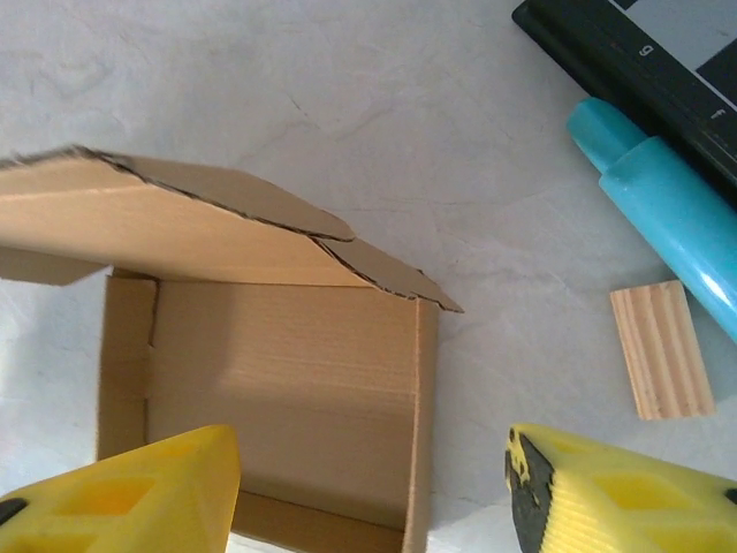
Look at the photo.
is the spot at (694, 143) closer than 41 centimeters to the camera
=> yes
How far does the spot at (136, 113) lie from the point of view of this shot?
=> 36.1 centimeters
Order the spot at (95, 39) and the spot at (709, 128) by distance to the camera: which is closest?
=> the spot at (709, 128)
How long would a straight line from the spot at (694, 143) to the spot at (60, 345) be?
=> 44.6 centimeters
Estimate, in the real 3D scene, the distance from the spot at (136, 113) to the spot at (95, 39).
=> 9.3 centimeters
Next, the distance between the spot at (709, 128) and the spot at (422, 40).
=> 16.3 centimeters
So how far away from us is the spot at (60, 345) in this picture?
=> 37.3 centimeters
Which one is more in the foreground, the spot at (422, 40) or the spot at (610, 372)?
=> the spot at (610, 372)
